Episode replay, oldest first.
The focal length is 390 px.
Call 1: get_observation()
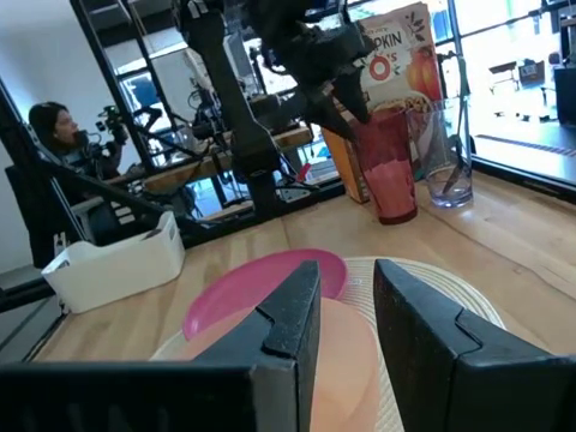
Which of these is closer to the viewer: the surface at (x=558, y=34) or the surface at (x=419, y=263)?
The surface at (x=419, y=263).
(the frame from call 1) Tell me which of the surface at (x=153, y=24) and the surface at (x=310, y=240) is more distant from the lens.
The surface at (x=153, y=24).
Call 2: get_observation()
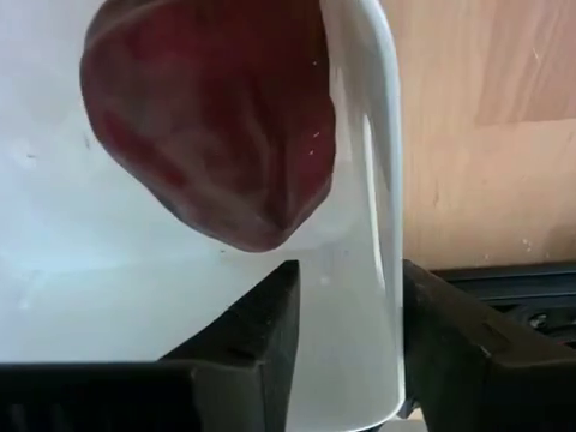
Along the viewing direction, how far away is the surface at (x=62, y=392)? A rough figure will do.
Around 4 cm.
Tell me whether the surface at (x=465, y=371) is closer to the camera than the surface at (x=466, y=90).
Yes.
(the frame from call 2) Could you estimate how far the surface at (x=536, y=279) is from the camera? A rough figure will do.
Around 19 cm.
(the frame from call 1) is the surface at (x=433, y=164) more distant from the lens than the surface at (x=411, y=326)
Yes.
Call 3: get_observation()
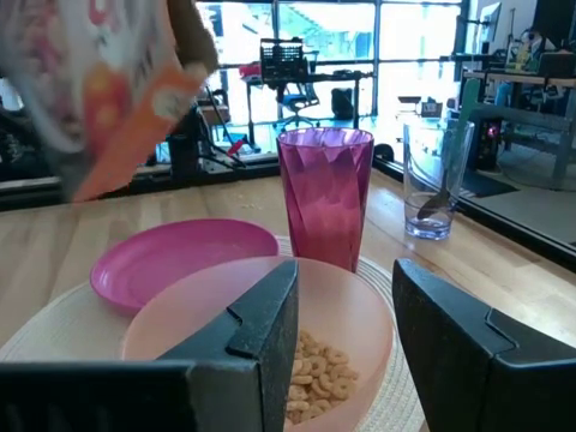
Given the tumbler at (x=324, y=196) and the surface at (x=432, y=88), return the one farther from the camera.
The surface at (x=432, y=88).
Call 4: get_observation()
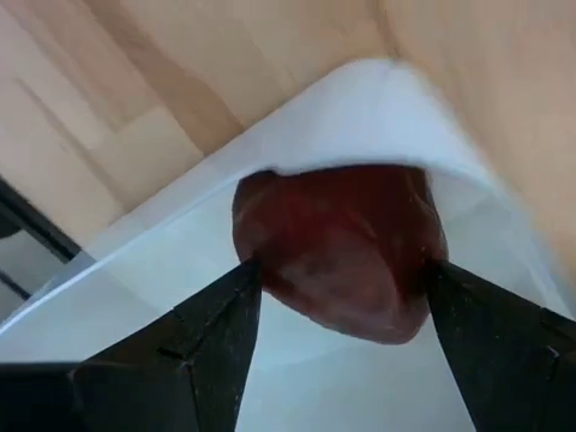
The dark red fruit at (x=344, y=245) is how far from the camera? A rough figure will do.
Around 10 cm.
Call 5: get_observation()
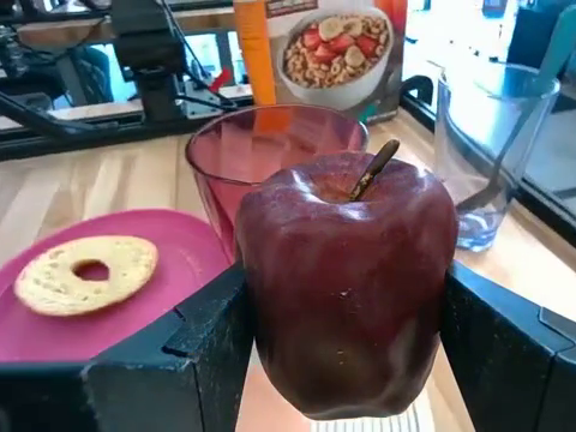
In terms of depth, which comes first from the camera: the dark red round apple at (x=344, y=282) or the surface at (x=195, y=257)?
The dark red round apple at (x=344, y=282).
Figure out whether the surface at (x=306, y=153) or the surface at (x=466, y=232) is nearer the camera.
The surface at (x=306, y=153).
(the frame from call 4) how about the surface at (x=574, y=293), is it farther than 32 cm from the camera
No.
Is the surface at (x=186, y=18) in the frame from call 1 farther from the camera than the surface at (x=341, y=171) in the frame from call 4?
Yes.
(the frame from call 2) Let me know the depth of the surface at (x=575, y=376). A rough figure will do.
Around 4 cm.
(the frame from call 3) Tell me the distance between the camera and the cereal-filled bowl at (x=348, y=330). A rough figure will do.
Around 29 cm.
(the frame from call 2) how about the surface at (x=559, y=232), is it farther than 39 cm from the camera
No.
